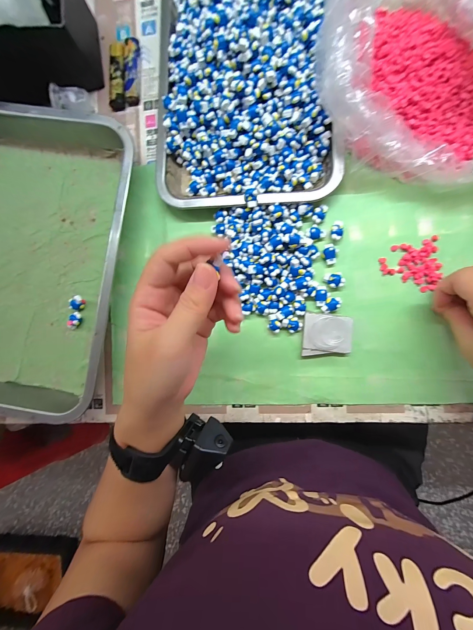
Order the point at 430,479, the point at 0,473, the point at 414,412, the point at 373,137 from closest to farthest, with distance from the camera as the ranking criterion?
the point at 373,137 → the point at 414,412 → the point at 0,473 → the point at 430,479

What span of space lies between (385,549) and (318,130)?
1.180 ft

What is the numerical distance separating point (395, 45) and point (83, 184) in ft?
1.253

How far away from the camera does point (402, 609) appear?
0.128 meters

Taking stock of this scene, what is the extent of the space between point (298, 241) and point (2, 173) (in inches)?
15.55

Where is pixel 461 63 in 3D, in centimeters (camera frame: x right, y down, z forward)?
(22.5, -25.2, 24.7)

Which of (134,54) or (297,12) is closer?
(297,12)

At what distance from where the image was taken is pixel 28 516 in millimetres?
1424

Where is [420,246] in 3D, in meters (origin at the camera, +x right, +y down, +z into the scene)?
(0.201, -0.075, 0.269)

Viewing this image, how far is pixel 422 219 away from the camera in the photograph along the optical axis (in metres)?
0.271

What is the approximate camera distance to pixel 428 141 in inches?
10.00

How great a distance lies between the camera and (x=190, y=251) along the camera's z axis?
14.9cm

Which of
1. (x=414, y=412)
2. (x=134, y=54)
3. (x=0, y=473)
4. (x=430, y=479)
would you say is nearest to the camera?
(x=414, y=412)

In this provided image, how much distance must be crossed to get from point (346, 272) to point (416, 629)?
259 millimetres

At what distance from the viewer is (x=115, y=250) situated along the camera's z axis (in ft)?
0.905

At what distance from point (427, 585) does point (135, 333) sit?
215 mm

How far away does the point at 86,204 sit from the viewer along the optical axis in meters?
0.325

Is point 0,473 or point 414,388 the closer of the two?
point 414,388

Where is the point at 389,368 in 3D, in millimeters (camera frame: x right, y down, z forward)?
(165, 57, 266)

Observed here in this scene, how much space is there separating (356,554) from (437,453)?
108.1 centimetres

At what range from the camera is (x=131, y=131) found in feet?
1.043

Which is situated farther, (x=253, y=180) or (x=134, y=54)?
(x=134, y=54)

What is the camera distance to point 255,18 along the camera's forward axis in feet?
0.805
